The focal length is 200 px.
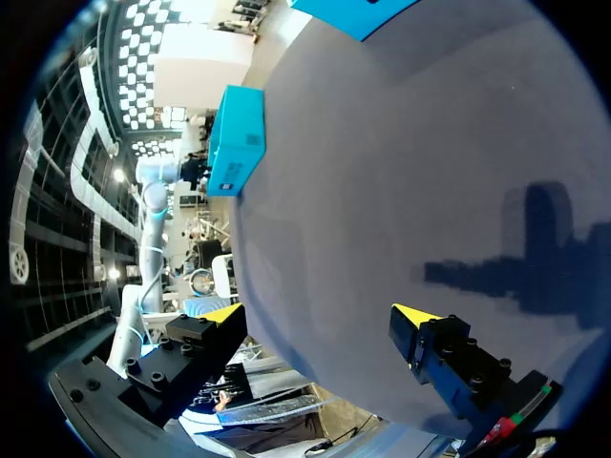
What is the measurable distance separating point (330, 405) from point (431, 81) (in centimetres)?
254.0

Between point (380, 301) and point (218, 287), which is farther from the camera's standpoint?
point (218, 287)

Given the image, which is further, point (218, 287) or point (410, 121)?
point (218, 287)

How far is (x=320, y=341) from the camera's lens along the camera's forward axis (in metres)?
0.368

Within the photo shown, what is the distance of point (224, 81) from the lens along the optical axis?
12.544 feet

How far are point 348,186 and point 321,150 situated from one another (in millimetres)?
100

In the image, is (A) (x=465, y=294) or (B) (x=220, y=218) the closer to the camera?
(A) (x=465, y=294)

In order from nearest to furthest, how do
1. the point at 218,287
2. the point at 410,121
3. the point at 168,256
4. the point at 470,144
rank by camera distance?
the point at 470,144 → the point at 410,121 → the point at 218,287 → the point at 168,256

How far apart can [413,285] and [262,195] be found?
0.488 m

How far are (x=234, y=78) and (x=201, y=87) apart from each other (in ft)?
3.188

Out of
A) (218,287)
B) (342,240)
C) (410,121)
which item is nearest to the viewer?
(410,121)

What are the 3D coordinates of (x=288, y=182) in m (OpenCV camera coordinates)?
(-0.067, -0.116, 0.435)

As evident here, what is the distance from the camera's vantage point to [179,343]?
0.061 meters

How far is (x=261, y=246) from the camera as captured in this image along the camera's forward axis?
0.599m

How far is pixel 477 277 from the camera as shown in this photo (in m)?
0.146

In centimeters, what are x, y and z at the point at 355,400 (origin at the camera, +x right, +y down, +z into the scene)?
(7.0, 31.7, 28.3)

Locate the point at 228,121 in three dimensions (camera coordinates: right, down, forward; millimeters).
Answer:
(-269, -338, 489)

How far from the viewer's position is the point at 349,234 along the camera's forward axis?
29.1cm

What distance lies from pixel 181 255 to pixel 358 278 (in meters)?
7.789

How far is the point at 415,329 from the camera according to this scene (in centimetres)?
8.0

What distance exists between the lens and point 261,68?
9.729 ft

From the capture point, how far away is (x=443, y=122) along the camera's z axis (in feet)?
0.526

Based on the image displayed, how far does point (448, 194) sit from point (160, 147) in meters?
8.030
